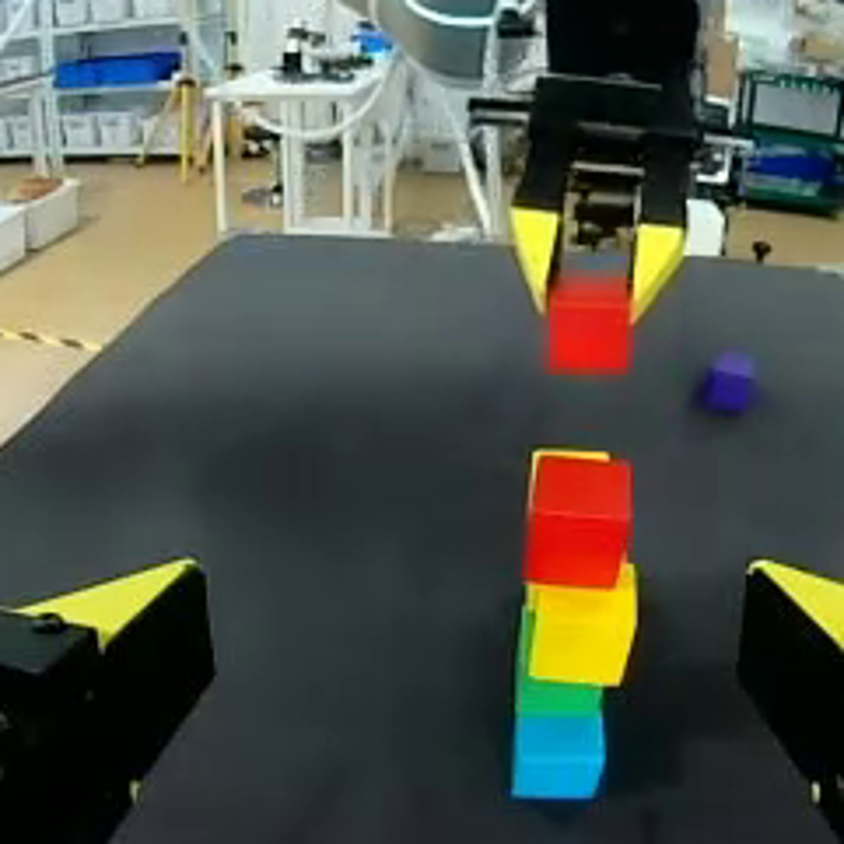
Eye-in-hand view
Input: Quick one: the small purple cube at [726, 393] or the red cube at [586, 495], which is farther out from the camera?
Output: the small purple cube
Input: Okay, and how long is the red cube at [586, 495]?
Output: 4.1 cm
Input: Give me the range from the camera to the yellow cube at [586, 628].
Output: 20.8 cm
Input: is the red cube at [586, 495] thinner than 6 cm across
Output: yes
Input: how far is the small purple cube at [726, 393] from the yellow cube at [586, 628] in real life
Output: 30.8 cm
